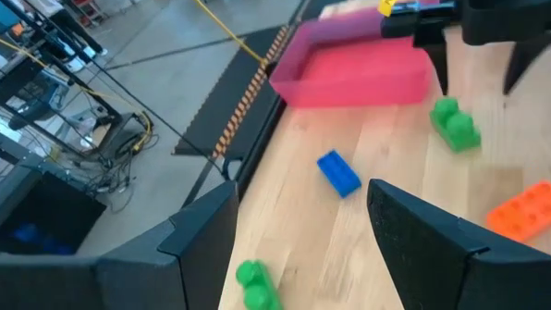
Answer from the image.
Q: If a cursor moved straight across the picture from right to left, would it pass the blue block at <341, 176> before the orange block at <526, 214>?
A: no
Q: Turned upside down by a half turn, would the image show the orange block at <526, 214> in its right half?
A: no
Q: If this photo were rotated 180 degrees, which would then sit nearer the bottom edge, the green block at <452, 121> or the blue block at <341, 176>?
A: the green block
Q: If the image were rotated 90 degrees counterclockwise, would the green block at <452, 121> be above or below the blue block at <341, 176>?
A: above
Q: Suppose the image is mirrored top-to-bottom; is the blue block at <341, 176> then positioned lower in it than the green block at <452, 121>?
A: no
